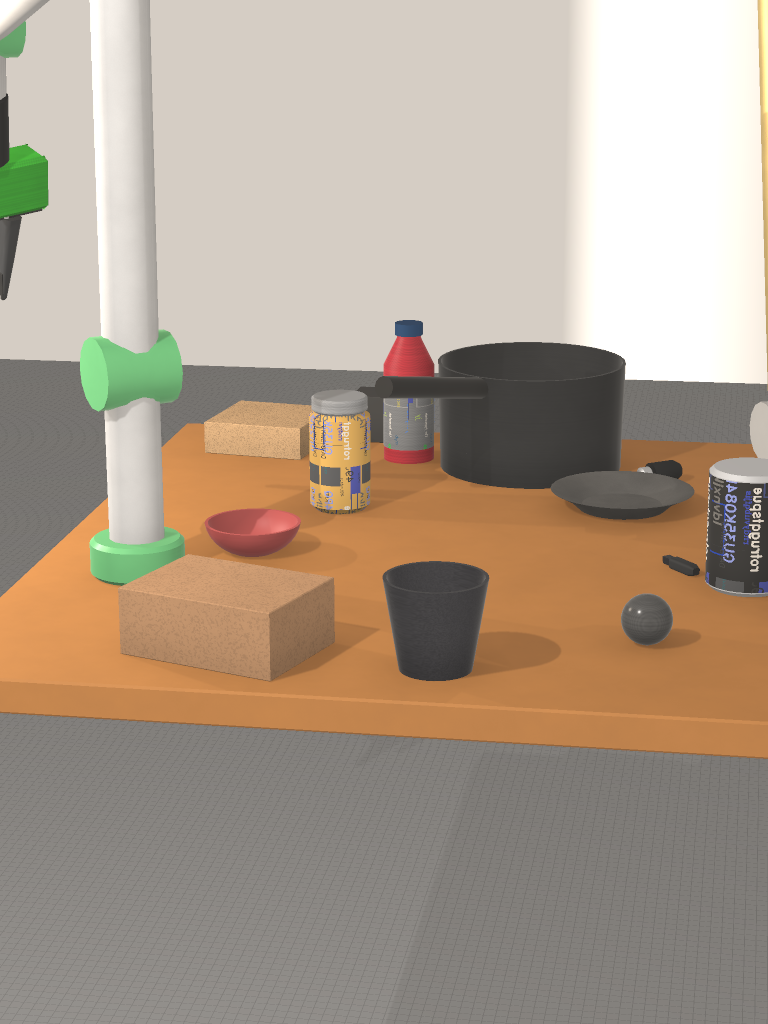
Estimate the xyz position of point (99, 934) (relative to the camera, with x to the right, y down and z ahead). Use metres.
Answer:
(-0.409, 0.607, 3.166)

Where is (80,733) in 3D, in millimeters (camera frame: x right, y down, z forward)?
(-539, 393, 3912)

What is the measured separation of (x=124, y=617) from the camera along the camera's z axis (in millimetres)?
1795

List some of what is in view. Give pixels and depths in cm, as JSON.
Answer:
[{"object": "ball", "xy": [647, 619], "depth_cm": 179.8}, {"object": "pot", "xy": [522, 413], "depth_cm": 226.7}]

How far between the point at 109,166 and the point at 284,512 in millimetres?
392

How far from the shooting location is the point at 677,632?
1853 mm

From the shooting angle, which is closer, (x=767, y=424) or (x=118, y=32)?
(x=118, y=32)

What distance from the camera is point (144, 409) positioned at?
1.95m

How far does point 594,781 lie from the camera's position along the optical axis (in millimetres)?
3695

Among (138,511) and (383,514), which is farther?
(383,514)

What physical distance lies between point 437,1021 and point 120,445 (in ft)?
4.09

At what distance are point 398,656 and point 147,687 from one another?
0.657 feet

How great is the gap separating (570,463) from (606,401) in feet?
0.25

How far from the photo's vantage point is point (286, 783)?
145.36 inches

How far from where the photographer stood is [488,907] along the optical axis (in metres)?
3.24

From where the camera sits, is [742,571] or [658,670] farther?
[742,571]

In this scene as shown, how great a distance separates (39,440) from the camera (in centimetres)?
596.2

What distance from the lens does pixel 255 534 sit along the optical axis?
203.4 centimetres
